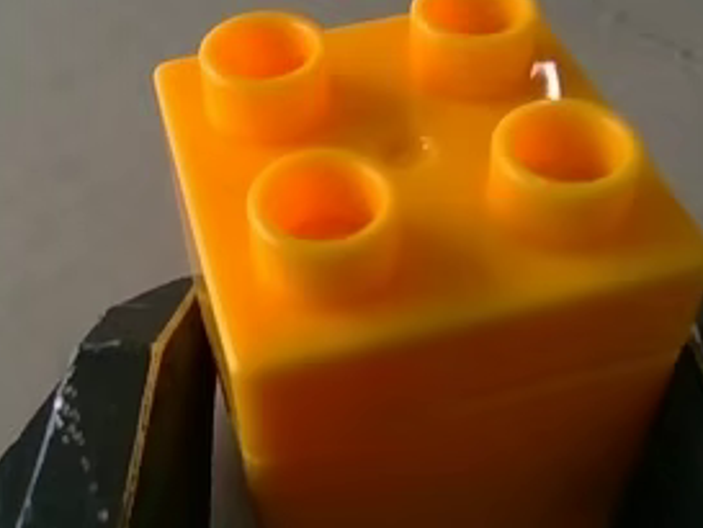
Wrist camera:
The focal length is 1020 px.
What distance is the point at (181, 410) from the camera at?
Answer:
82 millimetres
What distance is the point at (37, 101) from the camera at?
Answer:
135 millimetres
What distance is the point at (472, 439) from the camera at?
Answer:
76 millimetres
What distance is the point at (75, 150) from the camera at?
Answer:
129 millimetres
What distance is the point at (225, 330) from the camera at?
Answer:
67 millimetres
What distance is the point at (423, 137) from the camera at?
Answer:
78 millimetres
